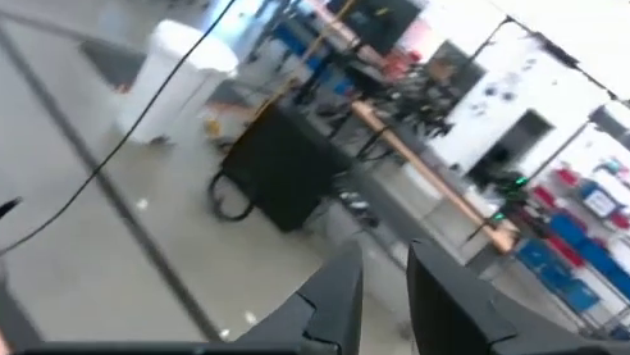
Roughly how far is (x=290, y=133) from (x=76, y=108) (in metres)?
1.06

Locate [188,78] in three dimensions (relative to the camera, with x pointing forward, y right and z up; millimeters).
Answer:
(2107, -615, 486)

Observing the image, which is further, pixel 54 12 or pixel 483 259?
pixel 54 12

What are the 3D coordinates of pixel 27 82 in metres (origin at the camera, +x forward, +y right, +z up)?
(2.084, -1.360, 0.450)

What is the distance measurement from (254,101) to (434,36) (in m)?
1.73

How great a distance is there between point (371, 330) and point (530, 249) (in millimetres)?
2475

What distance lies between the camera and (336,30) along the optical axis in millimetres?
2946

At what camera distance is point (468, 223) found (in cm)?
244.0

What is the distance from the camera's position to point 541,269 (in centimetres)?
394.2

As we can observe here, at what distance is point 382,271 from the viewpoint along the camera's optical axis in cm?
289.1

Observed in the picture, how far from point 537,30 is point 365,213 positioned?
2.16 meters

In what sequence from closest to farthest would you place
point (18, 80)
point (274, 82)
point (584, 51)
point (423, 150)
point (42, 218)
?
point (42, 218)
point (18, 80)
point (423, 150)
point (584, 51)
point (274, 82)

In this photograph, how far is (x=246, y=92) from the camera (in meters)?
3.86

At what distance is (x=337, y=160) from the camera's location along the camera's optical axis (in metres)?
2.26

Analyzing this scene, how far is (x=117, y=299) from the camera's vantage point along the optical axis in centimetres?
147.2

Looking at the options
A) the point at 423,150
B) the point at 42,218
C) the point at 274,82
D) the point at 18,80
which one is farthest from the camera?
the point at 274,82

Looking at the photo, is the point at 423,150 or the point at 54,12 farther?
the point at 54,12

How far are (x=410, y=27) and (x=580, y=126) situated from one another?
1.91 m

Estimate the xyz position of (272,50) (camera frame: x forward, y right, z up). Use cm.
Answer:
(488.0, -48.3, 146.7)

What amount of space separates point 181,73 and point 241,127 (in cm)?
118.1

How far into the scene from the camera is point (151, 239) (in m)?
1.79

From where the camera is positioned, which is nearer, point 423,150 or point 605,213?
point 423,150

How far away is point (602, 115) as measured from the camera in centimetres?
340.4
